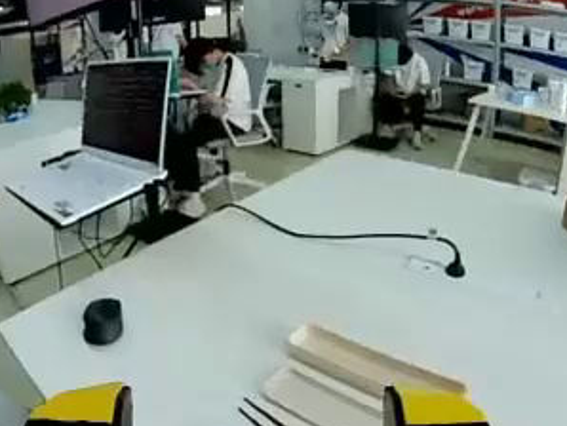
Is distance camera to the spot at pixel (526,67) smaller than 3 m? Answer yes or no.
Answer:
No.
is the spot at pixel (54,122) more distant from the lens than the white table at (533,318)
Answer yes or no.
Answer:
Yes.
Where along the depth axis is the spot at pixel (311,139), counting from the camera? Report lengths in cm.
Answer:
That's 424.2 cm.
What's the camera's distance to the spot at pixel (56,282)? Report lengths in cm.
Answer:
Approximately 211.3 cm.
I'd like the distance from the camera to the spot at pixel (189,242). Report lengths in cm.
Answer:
Depth: 82.2 cm.
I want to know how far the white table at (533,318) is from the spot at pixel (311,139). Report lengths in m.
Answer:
Around 3.807 m, point to point.
